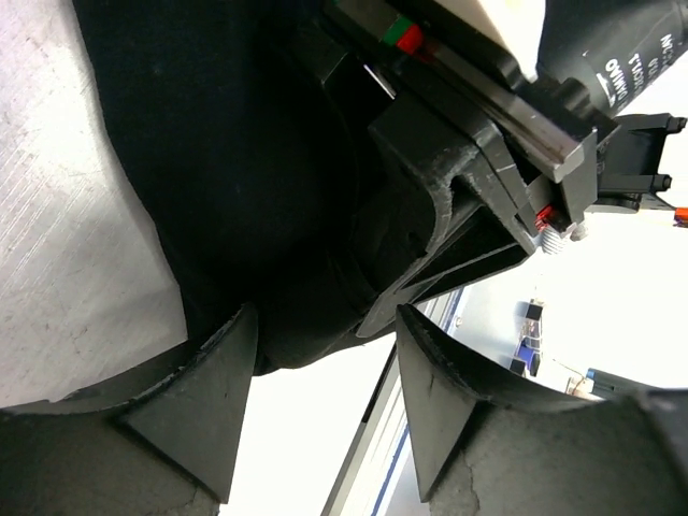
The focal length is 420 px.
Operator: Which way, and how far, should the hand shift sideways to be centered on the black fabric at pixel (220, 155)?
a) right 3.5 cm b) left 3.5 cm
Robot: b)
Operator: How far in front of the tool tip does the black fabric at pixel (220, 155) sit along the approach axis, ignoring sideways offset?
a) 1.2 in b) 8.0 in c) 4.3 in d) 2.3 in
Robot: a)
